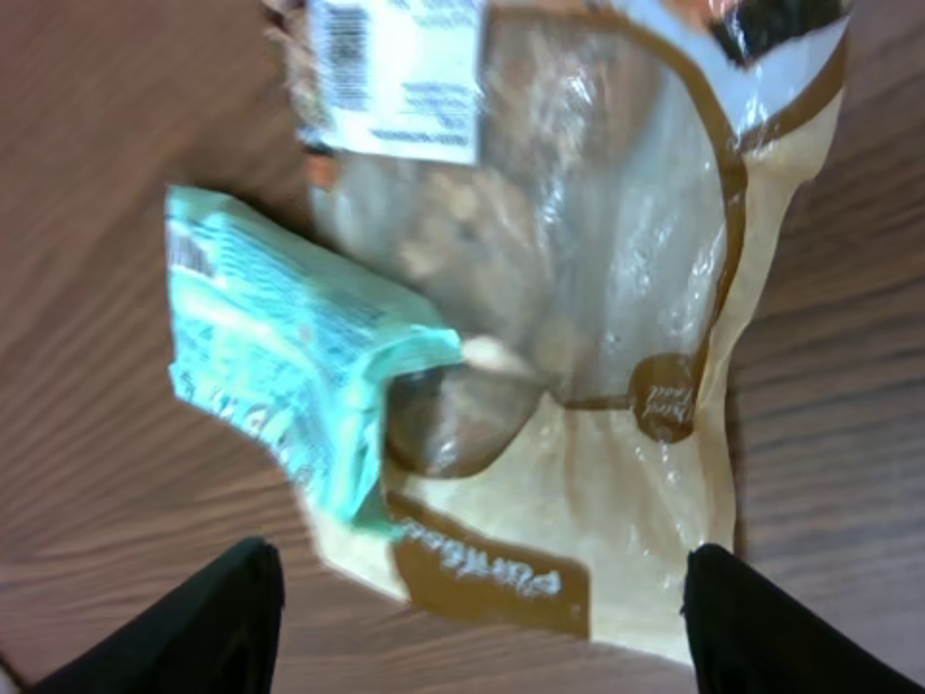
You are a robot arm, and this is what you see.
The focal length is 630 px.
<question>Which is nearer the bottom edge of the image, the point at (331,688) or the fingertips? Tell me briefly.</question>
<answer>The point at (331,688) is nearer the bottom of the image than the fingertips.</answer>
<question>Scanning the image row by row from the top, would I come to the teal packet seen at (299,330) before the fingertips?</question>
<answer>Yes.</answer>
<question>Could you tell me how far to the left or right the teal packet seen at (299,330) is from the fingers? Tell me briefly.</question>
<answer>Something like 5.7cm to the left.</answer>
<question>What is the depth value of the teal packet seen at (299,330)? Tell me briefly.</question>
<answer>Roughly 18.0cm.</answer>
